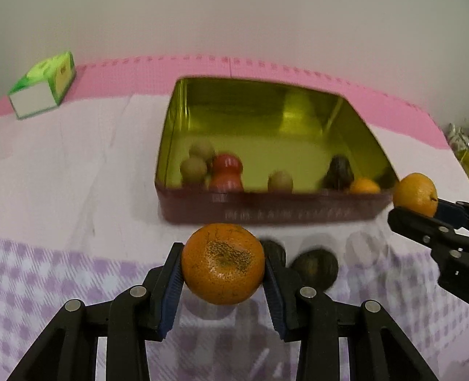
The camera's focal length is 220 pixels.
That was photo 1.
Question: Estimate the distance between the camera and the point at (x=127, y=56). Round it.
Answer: 37 centimeters

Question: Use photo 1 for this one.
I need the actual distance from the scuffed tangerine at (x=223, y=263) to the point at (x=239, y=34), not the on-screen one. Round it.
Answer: 43 centimeters

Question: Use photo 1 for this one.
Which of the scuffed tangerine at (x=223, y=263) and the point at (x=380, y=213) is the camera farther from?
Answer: the point at (x=380, y=213)

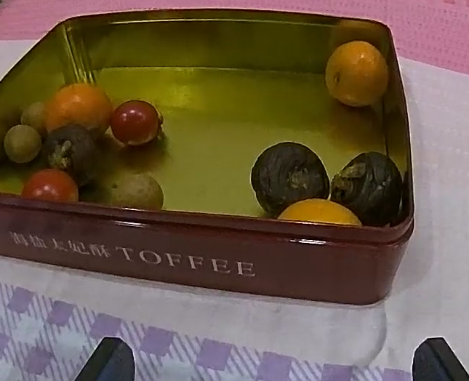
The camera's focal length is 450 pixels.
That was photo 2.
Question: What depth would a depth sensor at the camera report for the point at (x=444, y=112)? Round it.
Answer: 30 centimeters

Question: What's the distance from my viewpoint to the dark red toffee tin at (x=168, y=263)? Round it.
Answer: 20 centimeters

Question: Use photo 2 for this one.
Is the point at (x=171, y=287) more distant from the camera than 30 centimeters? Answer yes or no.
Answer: no

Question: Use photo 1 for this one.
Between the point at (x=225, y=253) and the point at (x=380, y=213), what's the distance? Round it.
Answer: 20 centimeters

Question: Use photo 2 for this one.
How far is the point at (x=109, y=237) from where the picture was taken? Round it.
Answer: 19 centimeters

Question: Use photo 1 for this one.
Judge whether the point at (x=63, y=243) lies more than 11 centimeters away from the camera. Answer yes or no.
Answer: yes

